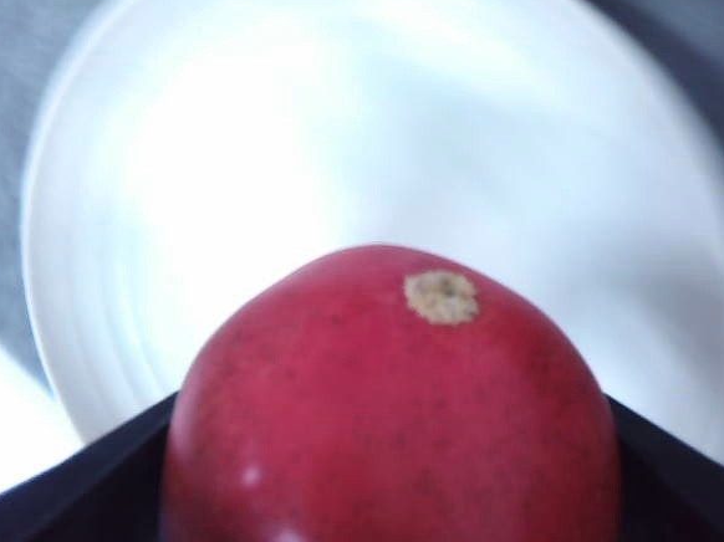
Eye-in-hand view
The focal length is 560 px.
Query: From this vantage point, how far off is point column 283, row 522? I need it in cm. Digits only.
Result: 6.7
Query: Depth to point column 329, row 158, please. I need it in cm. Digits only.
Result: 16.4
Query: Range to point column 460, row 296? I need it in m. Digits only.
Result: 0.084
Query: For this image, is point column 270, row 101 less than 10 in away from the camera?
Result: yes
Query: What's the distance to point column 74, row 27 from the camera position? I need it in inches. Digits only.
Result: 7.0
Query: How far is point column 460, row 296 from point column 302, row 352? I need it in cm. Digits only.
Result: 2.5
